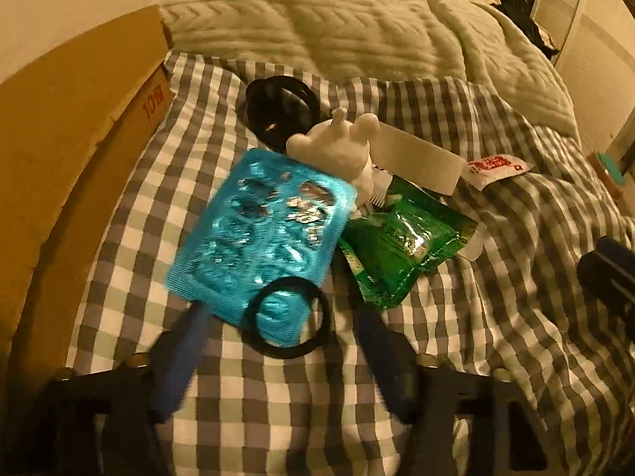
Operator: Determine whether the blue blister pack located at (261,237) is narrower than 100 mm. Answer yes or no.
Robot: yes
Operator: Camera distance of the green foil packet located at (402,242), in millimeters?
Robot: roughly 139 mm
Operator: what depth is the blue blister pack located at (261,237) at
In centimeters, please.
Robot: roughly 13.1 cm
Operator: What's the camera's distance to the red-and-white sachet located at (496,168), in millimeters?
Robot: roughly 174 mm
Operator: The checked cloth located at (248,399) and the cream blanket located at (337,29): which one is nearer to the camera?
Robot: the checked cloth
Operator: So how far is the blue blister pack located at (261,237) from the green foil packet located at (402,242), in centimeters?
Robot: roughly 7.4 cm
